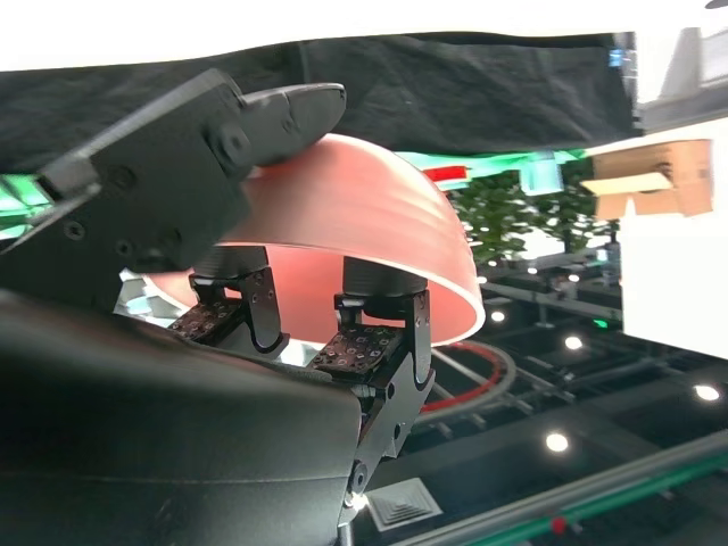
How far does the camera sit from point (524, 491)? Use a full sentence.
The camera depth at point (524, 491) is 340 cm.
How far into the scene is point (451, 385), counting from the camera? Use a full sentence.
The camera is separated from point (451, 385) by 517 cm.
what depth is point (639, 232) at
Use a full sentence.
The distance from the camera to point (639, 232) comes out to 233 cm.
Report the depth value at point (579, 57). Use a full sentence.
Measured from the camera, point (579, 57) is 89 cm away.
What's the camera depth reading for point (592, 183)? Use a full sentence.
Point (592, 183) sits 206 cm from the camera.
